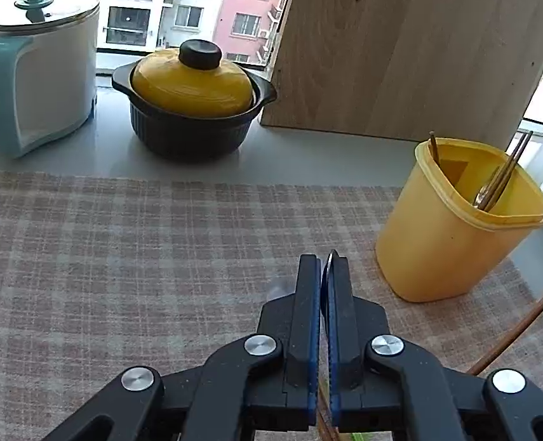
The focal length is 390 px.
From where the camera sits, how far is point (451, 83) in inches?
22.70

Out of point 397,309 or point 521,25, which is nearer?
point 397,309

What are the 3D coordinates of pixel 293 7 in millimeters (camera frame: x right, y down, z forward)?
(22, -268, 443)

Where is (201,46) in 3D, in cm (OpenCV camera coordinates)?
(-8.3, -19.0, 40.2)

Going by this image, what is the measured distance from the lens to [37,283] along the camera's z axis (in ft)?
0.960

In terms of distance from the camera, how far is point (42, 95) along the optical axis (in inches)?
13.66

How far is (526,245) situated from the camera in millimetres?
504

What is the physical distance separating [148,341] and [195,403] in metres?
0.248

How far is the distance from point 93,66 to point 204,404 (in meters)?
0.456

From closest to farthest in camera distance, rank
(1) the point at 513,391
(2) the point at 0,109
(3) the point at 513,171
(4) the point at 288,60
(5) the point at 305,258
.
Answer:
1. (1) the point at 513,391
2. (5) the point at 305,258
3. (2) the point at 0,109
4. (3) the point at 513,171
5. (4) the point at 288,60

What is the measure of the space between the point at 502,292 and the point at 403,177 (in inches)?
8.81

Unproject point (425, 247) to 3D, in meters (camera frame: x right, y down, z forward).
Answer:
(0.137, 0.026, 0.332)

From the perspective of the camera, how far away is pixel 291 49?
0.482 metres

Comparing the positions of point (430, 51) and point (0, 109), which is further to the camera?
point (430, 51)

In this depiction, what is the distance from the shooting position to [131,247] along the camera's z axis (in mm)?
349

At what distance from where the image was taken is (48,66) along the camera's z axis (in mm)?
332

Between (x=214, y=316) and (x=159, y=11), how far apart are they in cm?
46.0

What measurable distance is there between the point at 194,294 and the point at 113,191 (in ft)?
0.470

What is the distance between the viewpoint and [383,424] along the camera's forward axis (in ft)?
0.227

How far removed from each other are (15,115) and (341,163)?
0.414 metres

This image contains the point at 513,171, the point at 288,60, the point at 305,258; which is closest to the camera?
the point at 305,258

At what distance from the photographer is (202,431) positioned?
0.061m

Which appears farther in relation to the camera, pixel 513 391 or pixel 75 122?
pixel 75 122
